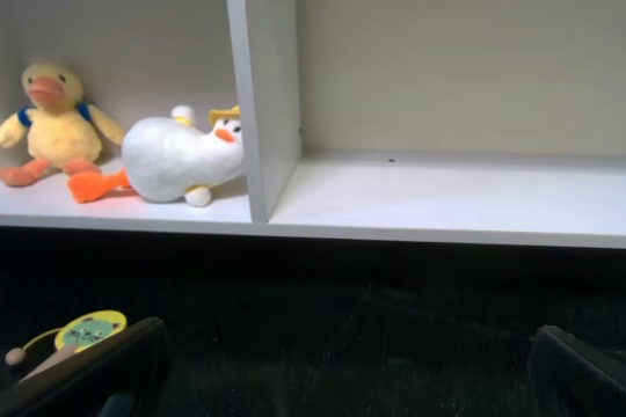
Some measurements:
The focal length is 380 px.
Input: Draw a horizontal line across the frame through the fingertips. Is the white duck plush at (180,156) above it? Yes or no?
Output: Yes.
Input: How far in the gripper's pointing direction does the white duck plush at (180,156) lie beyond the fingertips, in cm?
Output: 24.7 cm.
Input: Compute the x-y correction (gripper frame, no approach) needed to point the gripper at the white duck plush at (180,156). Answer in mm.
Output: 158 mm left, 44 mm down.
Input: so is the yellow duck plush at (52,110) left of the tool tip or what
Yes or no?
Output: Yes.
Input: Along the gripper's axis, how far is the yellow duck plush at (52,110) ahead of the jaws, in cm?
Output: 31.3 cm.
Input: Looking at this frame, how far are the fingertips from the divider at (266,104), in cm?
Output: 26.0 cm.
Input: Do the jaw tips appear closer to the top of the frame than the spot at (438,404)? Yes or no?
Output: Yes.
